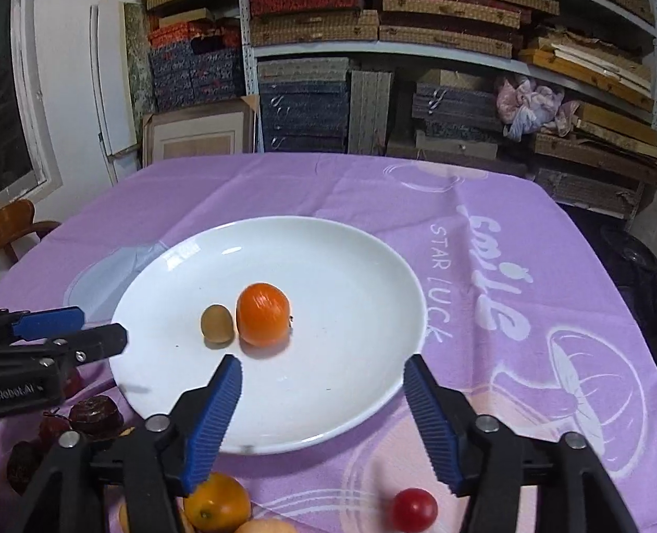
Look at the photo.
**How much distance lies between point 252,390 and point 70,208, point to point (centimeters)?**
144.9 cm

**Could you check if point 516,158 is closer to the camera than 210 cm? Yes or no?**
yes

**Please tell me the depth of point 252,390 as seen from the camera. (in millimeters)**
206 mm

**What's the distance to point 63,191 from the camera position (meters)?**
1.026 m

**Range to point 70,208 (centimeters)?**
107.4 cm

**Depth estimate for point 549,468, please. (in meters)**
0.055 m

